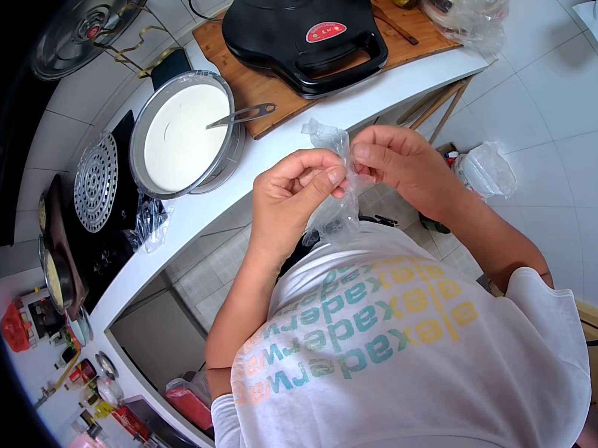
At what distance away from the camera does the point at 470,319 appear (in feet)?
0.413

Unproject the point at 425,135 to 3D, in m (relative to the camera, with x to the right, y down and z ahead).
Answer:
(0.759, -0.560, 1.190)

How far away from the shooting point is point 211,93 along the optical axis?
17.40 inches

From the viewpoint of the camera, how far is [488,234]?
0.164 m

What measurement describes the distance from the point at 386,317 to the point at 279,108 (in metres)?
0.465

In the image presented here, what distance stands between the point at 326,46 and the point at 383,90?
212 millimetres

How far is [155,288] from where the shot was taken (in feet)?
3.664

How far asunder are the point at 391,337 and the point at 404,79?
60.2 centimetres

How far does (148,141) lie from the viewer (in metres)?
0.458

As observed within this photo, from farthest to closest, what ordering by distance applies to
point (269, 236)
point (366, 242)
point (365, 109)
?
point (365, 109)
point (366, 242)
point (269, 236)

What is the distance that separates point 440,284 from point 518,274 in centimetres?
10.1

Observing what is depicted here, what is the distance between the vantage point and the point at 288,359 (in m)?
0.171

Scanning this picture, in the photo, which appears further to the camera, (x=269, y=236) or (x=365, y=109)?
(x=365, y=109)

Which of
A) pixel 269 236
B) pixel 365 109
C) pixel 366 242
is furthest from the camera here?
pixel 365 109

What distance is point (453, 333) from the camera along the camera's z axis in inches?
5.06

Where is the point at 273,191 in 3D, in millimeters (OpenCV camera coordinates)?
(-20, -25, 182)

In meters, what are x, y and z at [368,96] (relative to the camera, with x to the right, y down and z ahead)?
(0.158, -0.315, 0.481)

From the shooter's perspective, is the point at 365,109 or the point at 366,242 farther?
the point at 365,109

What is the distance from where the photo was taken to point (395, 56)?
1.402 feet

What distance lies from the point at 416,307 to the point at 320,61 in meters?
0.433

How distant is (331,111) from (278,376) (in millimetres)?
526

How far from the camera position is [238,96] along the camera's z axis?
48.1cm

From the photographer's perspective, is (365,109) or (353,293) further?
(365,109)
